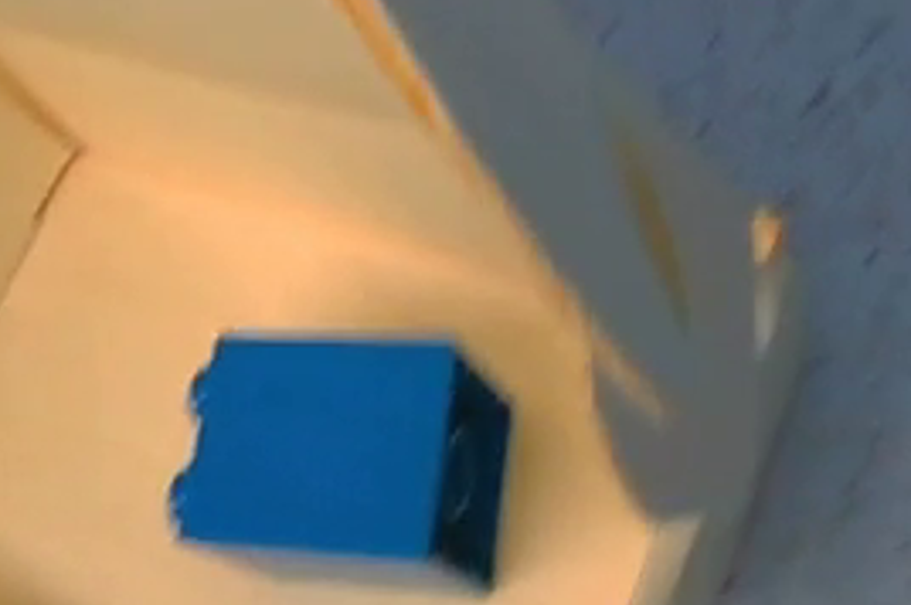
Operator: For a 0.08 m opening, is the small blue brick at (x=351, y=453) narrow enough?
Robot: Yep.
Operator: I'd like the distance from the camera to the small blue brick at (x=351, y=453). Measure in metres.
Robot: 0.186 m or so.
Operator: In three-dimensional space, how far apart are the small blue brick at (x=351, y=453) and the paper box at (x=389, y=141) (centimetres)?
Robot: Close to 4.7 cm.
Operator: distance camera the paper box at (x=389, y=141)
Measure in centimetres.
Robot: 19.9 cm from the camera.
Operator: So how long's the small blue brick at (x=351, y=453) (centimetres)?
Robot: Roughly 4.7 cm at its longest.
